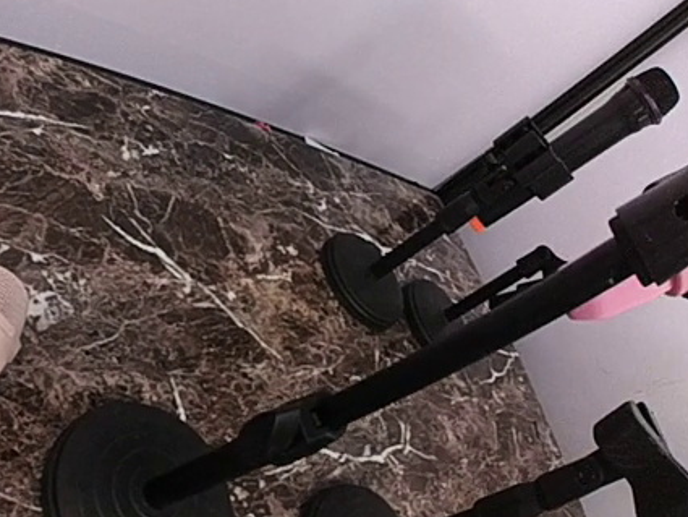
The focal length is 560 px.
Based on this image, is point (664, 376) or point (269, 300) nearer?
point (269, 300)

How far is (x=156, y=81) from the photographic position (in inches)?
20.64

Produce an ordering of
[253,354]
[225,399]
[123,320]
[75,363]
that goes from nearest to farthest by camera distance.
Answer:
[75,363], [123,320], [225,399], [253,354]

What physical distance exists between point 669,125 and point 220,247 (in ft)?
2.435

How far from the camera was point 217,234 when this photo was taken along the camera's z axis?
44.6cm

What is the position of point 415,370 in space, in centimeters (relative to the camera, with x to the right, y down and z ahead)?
(2.3, 3.6, 17.6)

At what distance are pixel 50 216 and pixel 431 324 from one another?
41.7 cm

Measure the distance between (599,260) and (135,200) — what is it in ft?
1.122

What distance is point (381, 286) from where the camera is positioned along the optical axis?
0.570 metres

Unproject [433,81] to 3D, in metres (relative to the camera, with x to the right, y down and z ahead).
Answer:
(0.121, -0.233, 0.709)

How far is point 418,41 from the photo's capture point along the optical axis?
2.065ft

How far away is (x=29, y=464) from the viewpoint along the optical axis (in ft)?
0.763

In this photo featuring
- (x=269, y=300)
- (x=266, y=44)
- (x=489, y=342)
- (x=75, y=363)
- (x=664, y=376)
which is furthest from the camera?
(x=664, y=376)

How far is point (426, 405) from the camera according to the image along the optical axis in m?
0.544

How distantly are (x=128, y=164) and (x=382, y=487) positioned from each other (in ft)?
1.081

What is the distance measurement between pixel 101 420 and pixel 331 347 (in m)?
0.242

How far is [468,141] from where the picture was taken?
2.920ft

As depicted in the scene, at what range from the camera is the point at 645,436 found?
0.243 m

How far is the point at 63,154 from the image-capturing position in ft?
1.187

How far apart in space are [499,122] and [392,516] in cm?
67.1

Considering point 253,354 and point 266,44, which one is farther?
point 266,44

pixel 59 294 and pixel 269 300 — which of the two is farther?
pixel 269 300

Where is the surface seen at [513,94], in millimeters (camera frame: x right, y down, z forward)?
(266, -252, 812)
